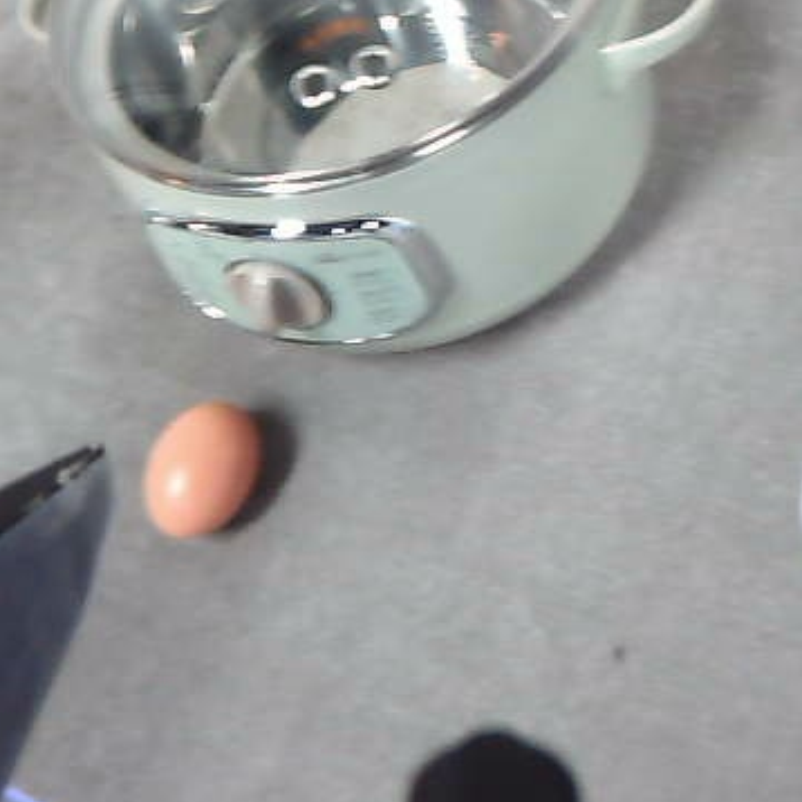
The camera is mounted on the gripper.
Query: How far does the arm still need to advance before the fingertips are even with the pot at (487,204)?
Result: Close to 24.1 centimeters.
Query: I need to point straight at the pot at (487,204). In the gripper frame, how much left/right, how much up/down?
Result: Shift 0.3 centimeters to the right and 3.6 centimeters down.
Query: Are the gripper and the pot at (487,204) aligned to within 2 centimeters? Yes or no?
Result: No
